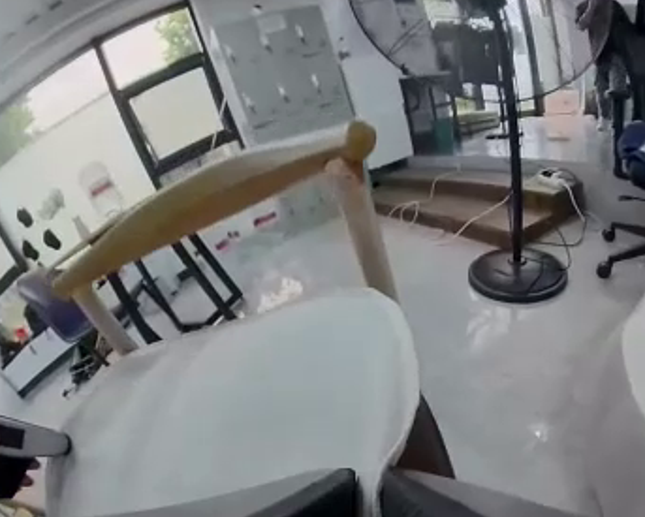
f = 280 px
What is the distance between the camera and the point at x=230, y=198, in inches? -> 11 in
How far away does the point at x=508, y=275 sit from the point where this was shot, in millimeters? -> 1022 mm
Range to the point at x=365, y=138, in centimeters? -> 20 cm
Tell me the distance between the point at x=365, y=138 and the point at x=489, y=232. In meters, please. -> 1.42 m
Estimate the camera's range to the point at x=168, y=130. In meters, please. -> 2.86 m
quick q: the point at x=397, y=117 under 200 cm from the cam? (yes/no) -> no
